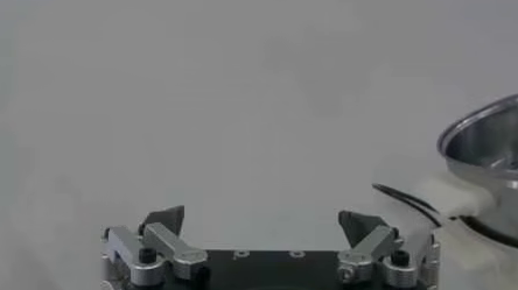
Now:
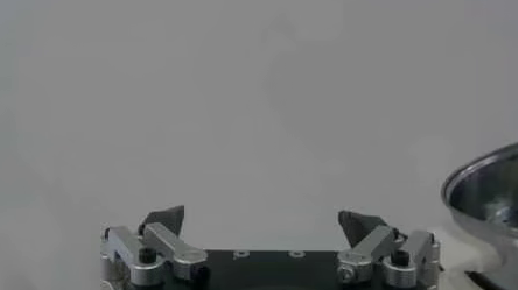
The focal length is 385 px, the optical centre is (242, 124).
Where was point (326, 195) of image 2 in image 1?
[323, 158]
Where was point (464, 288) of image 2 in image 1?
[462, 235]
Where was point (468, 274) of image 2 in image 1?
[464, 220]
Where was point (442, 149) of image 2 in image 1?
[437, 109]
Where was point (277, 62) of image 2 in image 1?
[270, 28]
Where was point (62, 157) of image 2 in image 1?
[60, 132]
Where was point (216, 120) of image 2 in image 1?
[212, 89]
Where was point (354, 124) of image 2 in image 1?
[349, 87]
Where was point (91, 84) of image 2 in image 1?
[85, 57]
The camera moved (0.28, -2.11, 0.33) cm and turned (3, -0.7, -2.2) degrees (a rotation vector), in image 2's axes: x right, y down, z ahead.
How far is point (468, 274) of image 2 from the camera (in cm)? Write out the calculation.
In image 1: (464, 220)
Lens distortion: small
Corrected for the turn = (464, 220) rotated by (-3, 0.7, 2.2) degrees = (469, 251)
Parallax in y = 251 - 274 = -23 px
Pixels from centre = 251 - 124 = 127 px
Depth = (focal length * move down - pixels from centre * move ahead) / parallax = (385 * (-2.11) - 127 * 0.33) / (-23) = (-812.35 - 41.91) / (-23) = -854.26 / (-23) = 37.1 cm
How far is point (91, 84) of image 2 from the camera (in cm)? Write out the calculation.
In image 1: (85, 57)
Lens distortion: small
Corrected for the turn = (85, 57) rotated by (-3, 0.7, 2.2) degrees = (94, 72)
Parallax in y = 72 - 84 = -12 px
Pixels from centre = 72 - 124 = -52 px
Depth = (focal length * move down - pixels from centre * move ahead) / parallax = (385 * (-2.11) - (-52) * 0.33) / (-12) = (-812.35 - (-17.16)) / (-12) = -795.19 / (-12) = 66.3 cm
